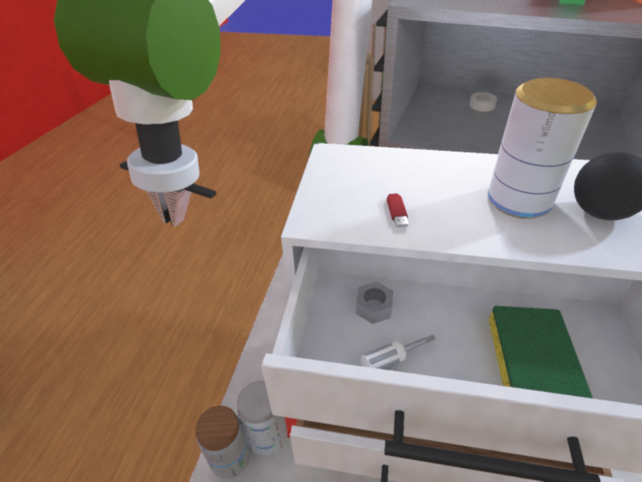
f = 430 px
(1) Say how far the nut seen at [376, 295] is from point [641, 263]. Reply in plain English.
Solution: It comes to 25.1 cm.
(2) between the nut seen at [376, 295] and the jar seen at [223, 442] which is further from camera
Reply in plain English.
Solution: The jar, by depth.
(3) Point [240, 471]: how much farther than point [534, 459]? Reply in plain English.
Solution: Estimated 9.4 cm.
